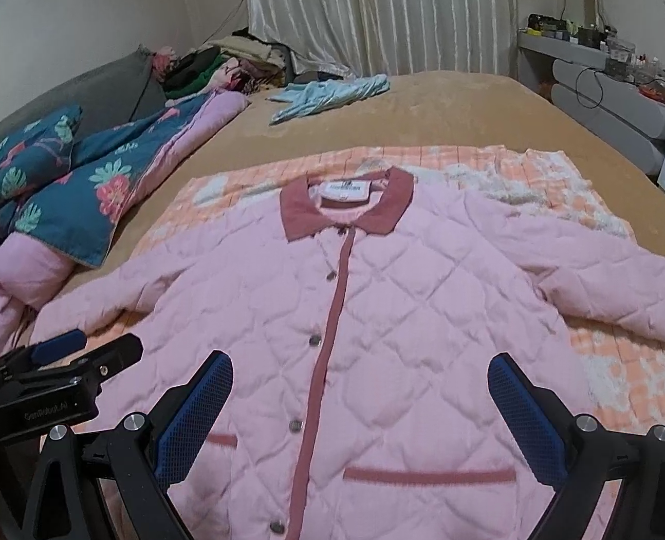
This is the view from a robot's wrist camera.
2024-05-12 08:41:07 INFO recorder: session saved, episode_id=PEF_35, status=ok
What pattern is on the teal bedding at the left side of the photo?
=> Pink flowers and green leaves
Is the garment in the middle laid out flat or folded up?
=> It is laid out flat with its sleeves spread to the sides.
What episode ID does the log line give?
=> The episode ID is PEF_35.
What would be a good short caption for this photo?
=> Robot grippers over a jacket on a bed
Let me know whether the light blue cloth at [332, 92] is farther from the camera than 100 inches. Write 1 for yes and 0 for no.
=> 0
Next, the distance between the light blue cloth at [332, 92] and point [409, 104]. I need it in inches.
=> 12.3 inches
